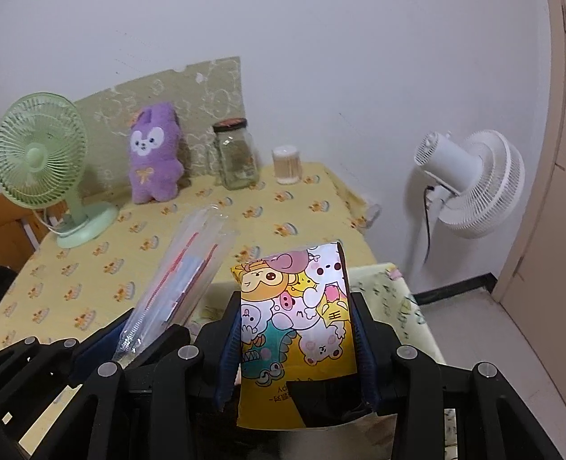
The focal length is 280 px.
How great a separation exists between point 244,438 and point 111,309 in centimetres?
26.8

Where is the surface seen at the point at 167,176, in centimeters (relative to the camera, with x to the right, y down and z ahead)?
(-25.2, -11.5, 55.8)

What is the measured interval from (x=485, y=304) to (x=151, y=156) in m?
1.470

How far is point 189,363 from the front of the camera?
73mm

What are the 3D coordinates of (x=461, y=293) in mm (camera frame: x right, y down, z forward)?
(876, 317, 1137)

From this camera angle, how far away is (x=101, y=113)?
55.2 centimetres

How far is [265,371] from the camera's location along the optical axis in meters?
0.090

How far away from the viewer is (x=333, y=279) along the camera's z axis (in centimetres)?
10.8

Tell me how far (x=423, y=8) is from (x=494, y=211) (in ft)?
1.774

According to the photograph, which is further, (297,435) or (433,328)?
(433,328)

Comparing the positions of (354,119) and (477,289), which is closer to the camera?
(354,119)

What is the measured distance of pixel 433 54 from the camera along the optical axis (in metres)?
0.542

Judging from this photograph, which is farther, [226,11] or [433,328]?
[433,328]

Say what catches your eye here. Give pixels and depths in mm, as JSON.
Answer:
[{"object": "cartoon-print packet", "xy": [297, 321], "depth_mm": 99}]

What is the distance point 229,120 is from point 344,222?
328mm

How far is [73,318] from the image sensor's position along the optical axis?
30.5cm

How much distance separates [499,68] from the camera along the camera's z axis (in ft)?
1.786

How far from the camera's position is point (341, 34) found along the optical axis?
519mm
